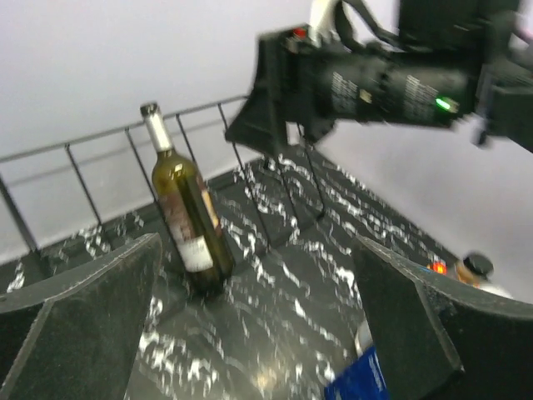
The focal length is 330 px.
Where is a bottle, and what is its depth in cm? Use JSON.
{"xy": [184, 197], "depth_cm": 47.9}
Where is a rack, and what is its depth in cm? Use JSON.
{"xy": [278, 239], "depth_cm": 65.4}
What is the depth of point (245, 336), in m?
0.51
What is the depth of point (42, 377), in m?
0.06
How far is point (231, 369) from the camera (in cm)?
46.8
